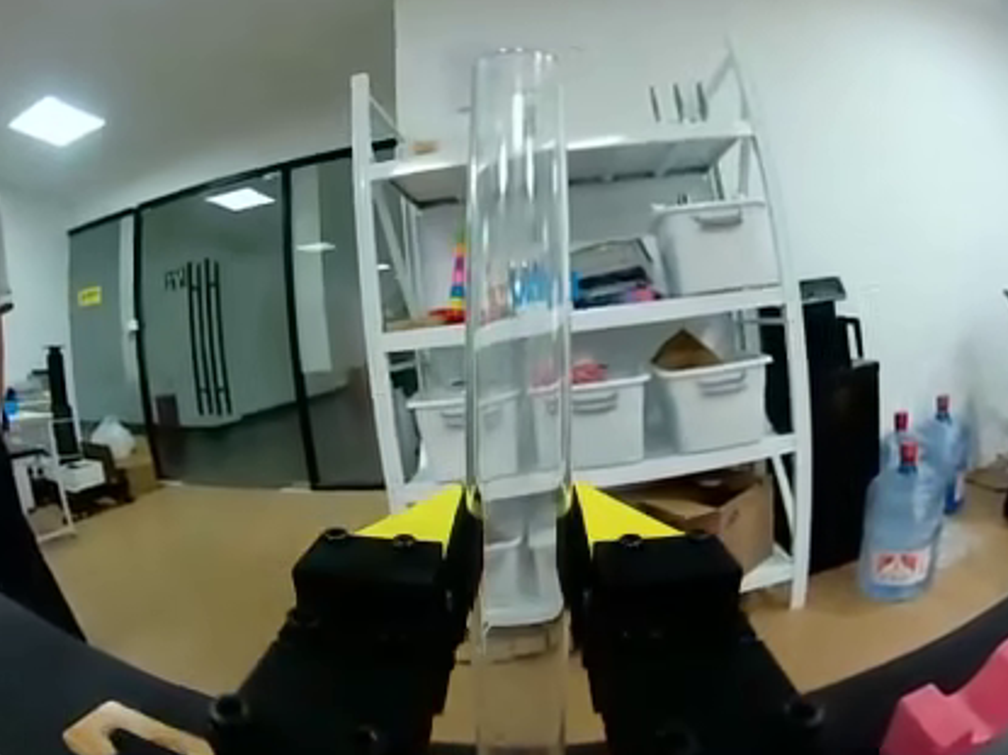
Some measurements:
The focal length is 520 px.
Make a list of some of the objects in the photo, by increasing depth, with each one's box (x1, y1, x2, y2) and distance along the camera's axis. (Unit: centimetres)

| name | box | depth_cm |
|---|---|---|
| blue water jug | [857, 437, 945, 602] | 108.3 |
| cardboard box | [619, 471, 775, 573] | 123.1 |
| white plastic bin | [653, 354, 772, 454] | 125.3 |
| white plastic bin | [653, 199, 780, 296] | 126.5 |
| white plastic bin | [532, 374, 649, 469] | 127.0 |
| white metal shelf | [398, 435, 797, 505] | 127.7 |
| white metal shelf | [384, 286, 785, 354] | 128.6 |
| blue water jug | [918, 393, 969, 515] | 140.9 |
| white metal shelf | [369, 124, 753, 206] | 148.8 |
| cardboard box | [119, 435, 160, 500] | 279.2 |

